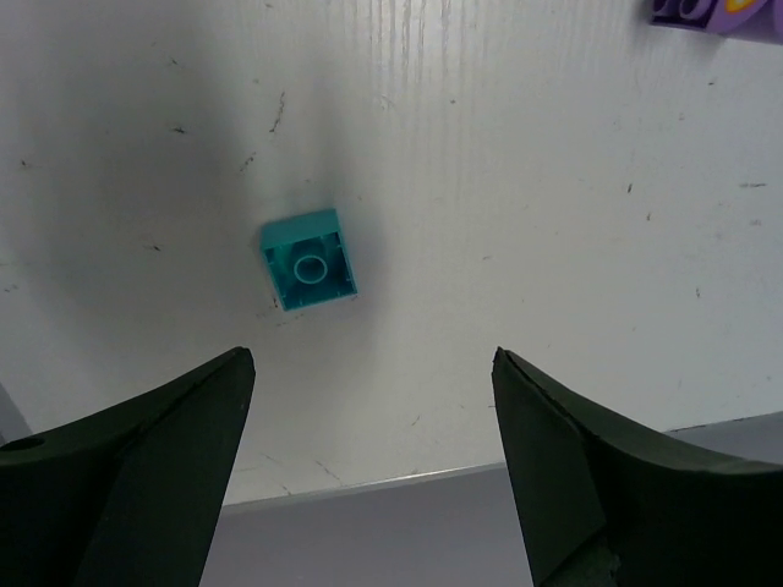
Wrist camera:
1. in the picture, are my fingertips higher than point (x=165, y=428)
Yes
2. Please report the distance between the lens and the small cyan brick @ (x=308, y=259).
About 195 millimeters
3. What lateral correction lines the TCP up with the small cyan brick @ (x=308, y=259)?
Left by 28 millimeters
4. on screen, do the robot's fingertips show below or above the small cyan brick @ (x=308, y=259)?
Below
